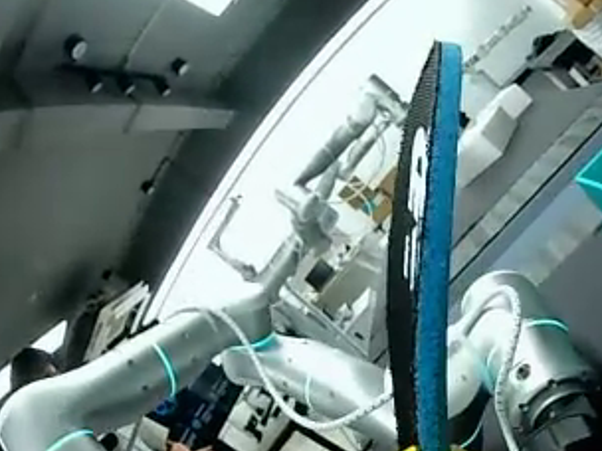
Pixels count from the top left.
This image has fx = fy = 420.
Along the camera's viewing axis, the point at column 343, row 149 is 156 centimeters out.
The camera's distance to the point at column 135, row 212 comes out to 539 centimeters.
Taking depth into account, the point at column 135, row 212 and the point at column 517, row 115 are 482 centimeters apart.
Comparing how far the point at column 517, row 115 and the point at column 597, row 177 are from the camera, the farther is the point at column 517, row 115.
Seen from the camera, the point at column 305, row 362 lies at a depth of 59 centimeters.
The estimated distance from the point at column 597, row 177 to the point at column 525, row 82 is 392 centimeters.
The depth of the point at column 525, row 82 is 365 centimeters.
